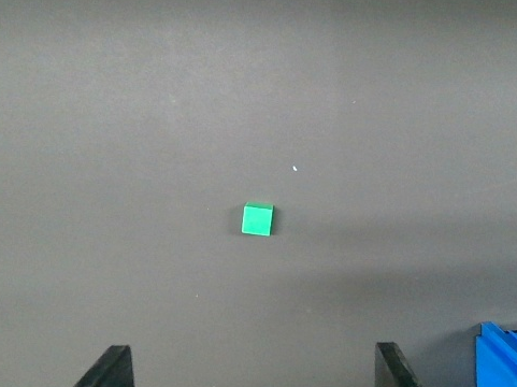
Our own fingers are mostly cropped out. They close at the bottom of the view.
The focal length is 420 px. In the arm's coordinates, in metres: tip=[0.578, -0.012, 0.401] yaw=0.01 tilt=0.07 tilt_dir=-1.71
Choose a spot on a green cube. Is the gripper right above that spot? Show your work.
Green cube: at (258, 214)
Going straight down, the gripper lands at: (277, 211)
Gap right in the image ≈ -0.024 m
Gap up in the image ≈ -0.001 m
Image right, in the arm's axes = (cos(yaw), sin(yaw)) = (cos(0.01), sin(0.01)) = (1.000, 0.010)
Image up, in the arm's axes = (-sin(yaw), cos(yaw)) = (-0.010, 1.000)
Move = gap right × image right + gap up × image up = -0.024 × (1.000, 0.010) + (-0.001) × (-0.010, 1.000) = (-0.024, -0.001) m
New position = tip + move = (0.578, -0.012) + (-0.024, -0.001) = (0.554, -0.013) m
Distance to move = √((-0.024)² + (-0.001)²) = 0.024 m
Lined up (within 0.02 m)? 0.024 ≥ 0.02, so no
